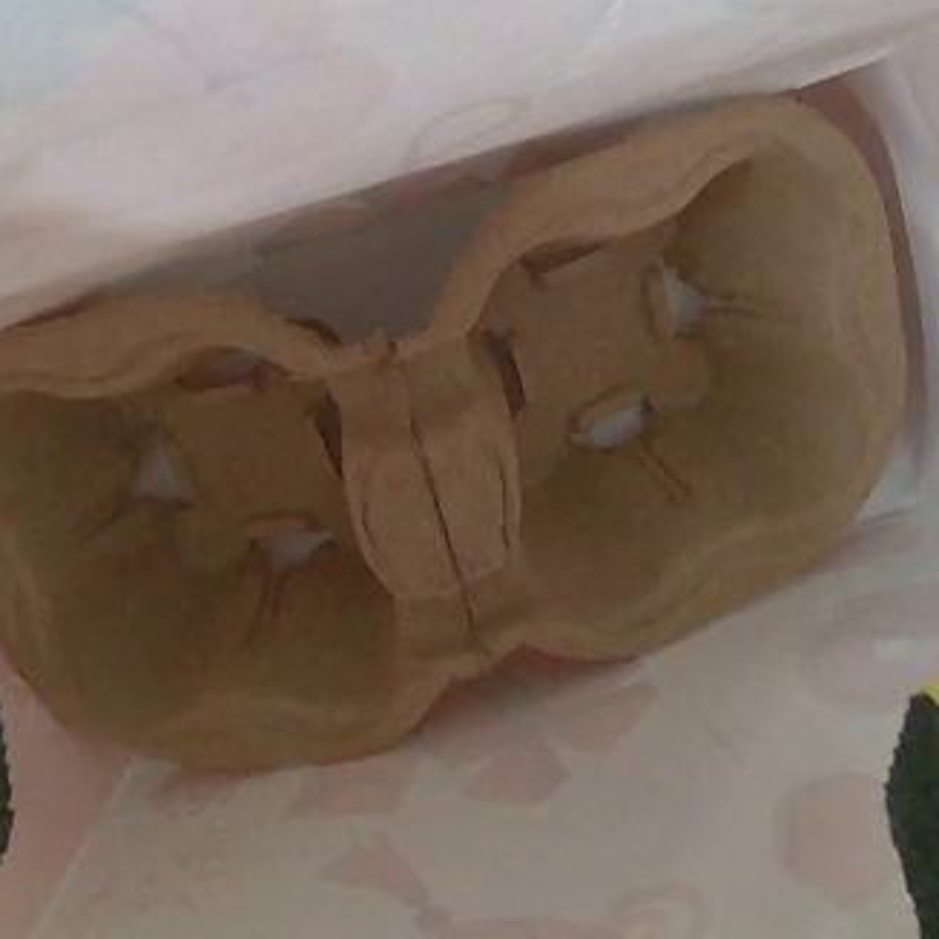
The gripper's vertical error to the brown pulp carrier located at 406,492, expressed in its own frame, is 54mm down.
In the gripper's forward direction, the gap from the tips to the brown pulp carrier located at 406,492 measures 111mm.
